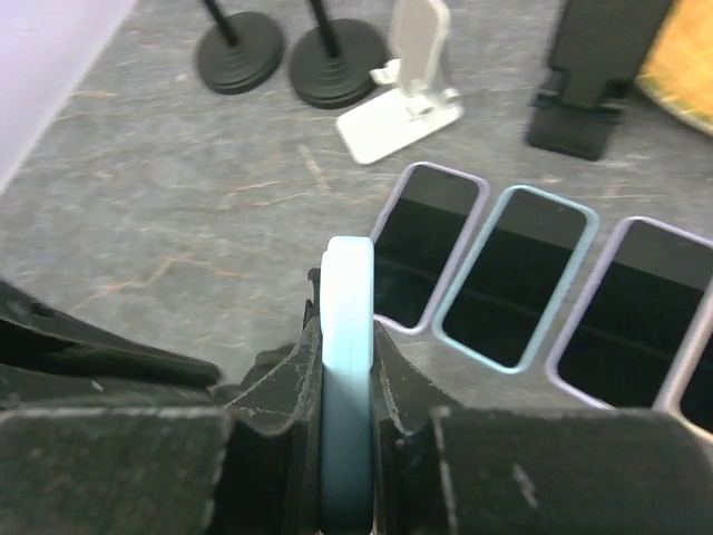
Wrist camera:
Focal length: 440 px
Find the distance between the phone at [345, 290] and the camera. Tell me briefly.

About 11.6 centimetres.

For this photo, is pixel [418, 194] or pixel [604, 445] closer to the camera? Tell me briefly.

Should be pixel [604, 445].

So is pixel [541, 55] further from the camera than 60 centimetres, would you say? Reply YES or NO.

NO.

